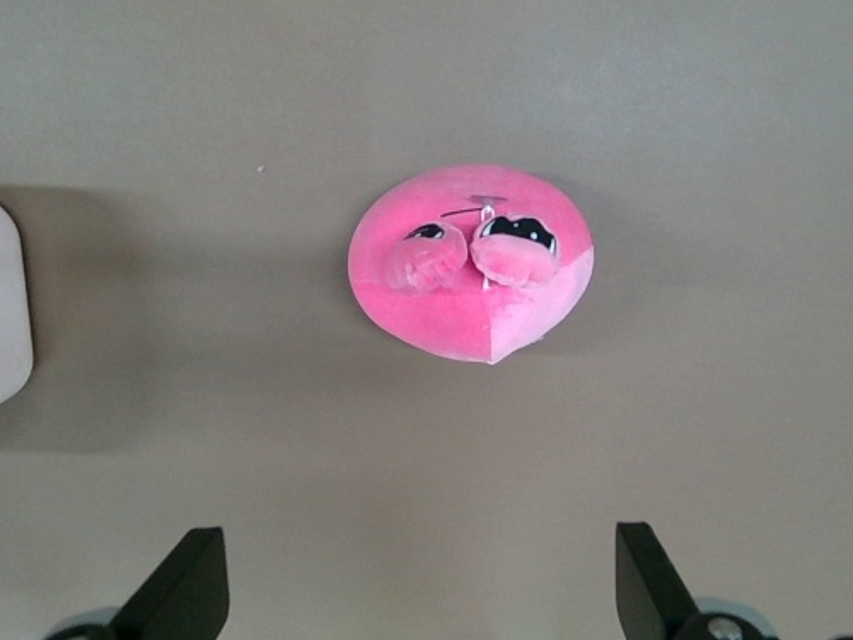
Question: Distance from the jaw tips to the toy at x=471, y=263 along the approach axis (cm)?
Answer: 28.0

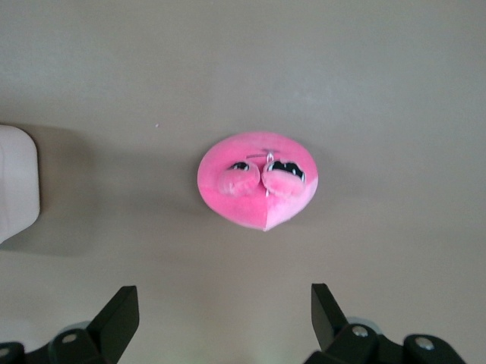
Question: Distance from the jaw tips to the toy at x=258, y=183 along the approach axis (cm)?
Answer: 20.6

